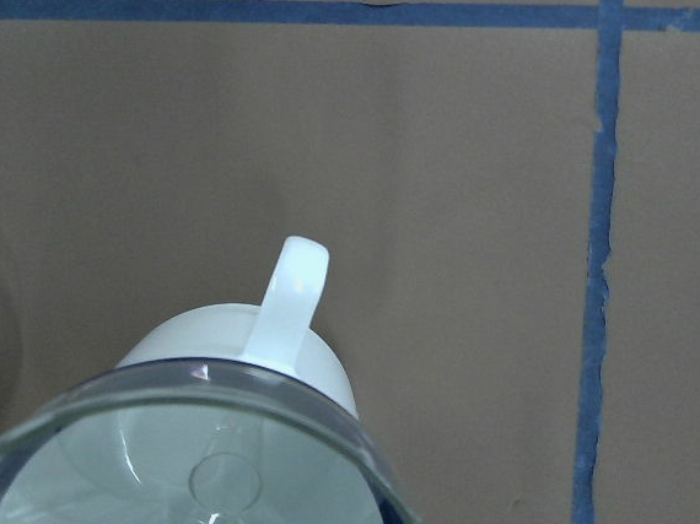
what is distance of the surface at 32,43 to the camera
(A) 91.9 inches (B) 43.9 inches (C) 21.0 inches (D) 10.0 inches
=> D
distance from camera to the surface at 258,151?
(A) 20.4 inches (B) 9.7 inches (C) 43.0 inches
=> B
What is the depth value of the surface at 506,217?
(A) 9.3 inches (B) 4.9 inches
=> A
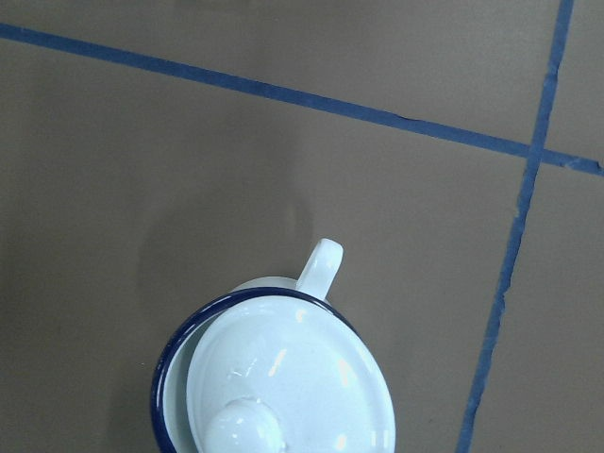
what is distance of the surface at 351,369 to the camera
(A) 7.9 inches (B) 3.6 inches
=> A
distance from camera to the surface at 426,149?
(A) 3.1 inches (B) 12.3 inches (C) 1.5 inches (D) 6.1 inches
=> B
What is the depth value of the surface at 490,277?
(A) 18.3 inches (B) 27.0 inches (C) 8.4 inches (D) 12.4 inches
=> D
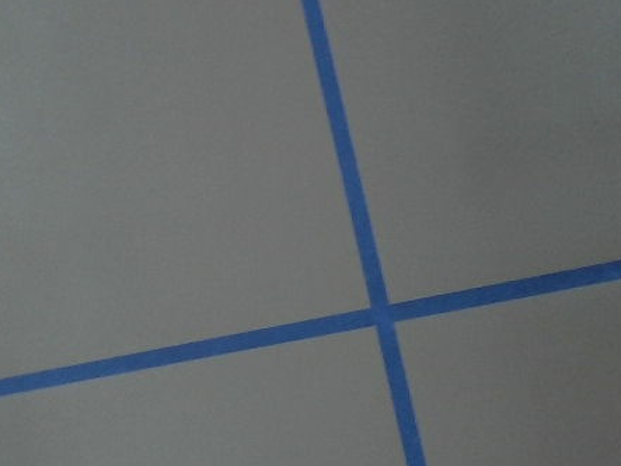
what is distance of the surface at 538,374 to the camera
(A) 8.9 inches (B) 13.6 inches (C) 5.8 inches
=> B
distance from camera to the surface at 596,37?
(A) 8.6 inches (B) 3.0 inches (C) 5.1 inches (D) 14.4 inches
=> D
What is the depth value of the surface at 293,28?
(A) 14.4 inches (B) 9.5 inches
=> A
